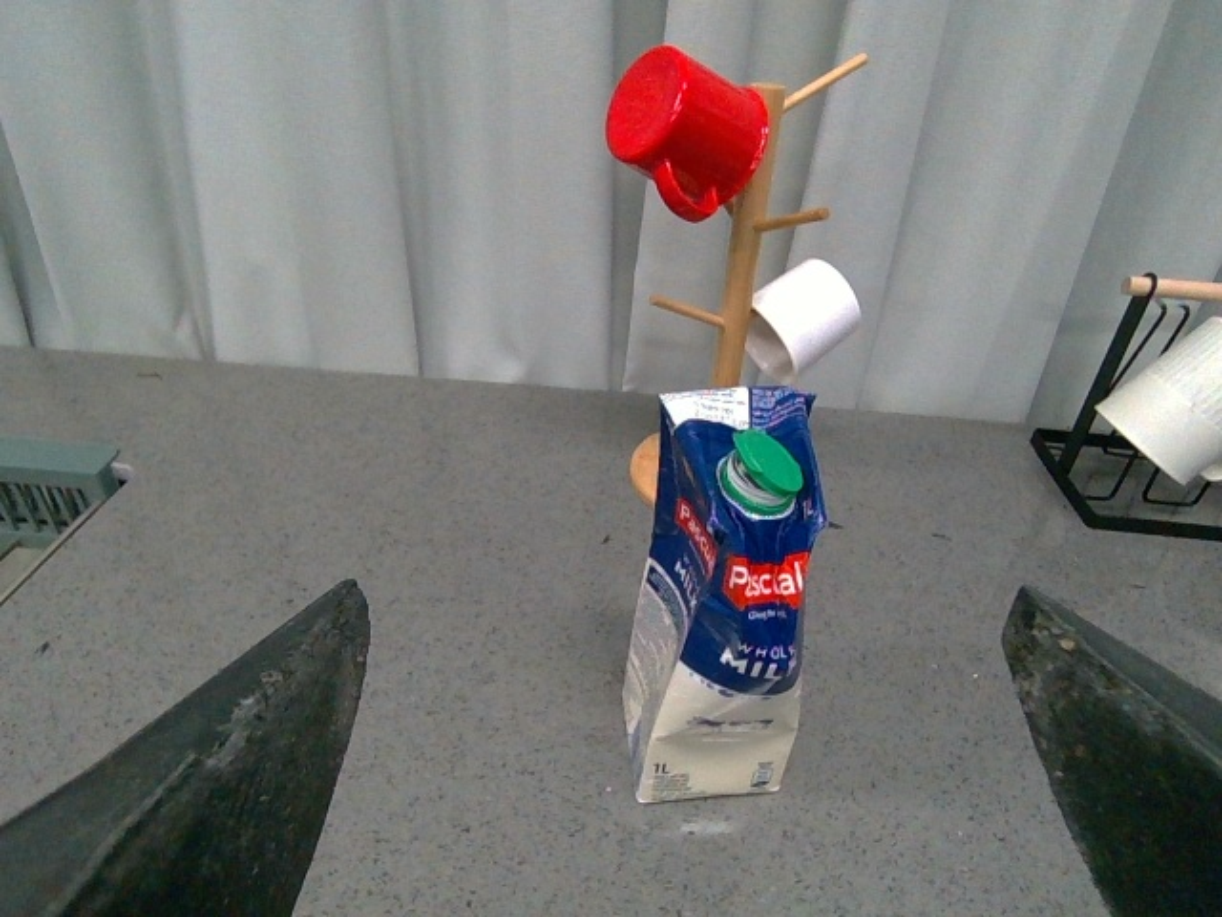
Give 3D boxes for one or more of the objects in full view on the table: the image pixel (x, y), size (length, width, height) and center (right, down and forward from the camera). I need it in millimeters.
blue and white milk carton: [711, 694], [78, 74, 201], [51, 79, 342] mm

